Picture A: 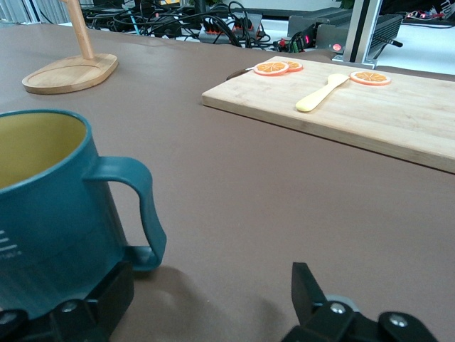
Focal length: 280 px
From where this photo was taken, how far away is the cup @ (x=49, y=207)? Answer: That's 4.6 inches.
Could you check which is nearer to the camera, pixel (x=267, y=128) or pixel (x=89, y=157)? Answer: Pixel (x=89, y=157) is the nearer one.
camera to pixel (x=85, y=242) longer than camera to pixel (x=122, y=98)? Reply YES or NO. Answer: NO.
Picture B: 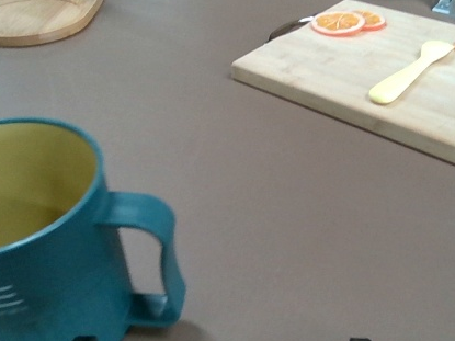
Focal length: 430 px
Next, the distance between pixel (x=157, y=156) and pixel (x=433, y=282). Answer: It comes to 8.3 inches.
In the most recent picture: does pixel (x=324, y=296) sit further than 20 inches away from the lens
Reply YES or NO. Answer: NO.
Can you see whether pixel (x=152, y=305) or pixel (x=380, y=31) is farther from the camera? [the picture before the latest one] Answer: That would be pixel (x=380, y=31).
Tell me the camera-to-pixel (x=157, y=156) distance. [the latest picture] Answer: Its depth is about 13.1 inches.
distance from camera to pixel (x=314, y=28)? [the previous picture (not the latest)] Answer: 25.9 inches from the camera.
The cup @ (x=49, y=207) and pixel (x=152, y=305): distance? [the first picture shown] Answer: Around 3.4 inches, point to point.
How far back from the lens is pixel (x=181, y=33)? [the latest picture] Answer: 20.2 inches, roughly.
